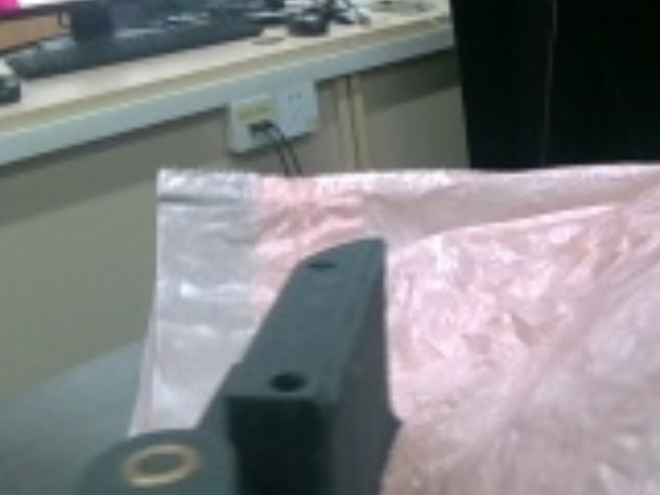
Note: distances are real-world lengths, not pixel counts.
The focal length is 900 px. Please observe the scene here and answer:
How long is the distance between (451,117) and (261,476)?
1794 mm

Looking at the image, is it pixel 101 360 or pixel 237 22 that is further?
pixel 101 360

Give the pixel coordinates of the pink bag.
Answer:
(567,385)

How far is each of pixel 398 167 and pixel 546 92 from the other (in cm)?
38.3

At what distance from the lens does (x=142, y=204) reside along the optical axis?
1500 mm

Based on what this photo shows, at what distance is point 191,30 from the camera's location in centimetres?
173.5

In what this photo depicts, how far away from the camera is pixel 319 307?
89mm

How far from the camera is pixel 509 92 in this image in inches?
60.73

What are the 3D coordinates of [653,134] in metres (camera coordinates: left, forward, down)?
(-0.585, 1.549, -0.206)

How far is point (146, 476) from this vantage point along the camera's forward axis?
0.070 m

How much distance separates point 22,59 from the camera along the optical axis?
1.627 meters

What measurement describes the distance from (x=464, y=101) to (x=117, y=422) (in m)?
0.989

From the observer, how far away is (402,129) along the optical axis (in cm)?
176.1

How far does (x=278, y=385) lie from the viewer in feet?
0.253

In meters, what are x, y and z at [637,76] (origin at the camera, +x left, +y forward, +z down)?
(-0.538, 1.505, -0.300)

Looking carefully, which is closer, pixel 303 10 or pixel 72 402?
pixel 303 10

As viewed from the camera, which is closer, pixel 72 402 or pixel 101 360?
pixel 72 402

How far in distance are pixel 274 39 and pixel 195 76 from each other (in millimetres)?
244
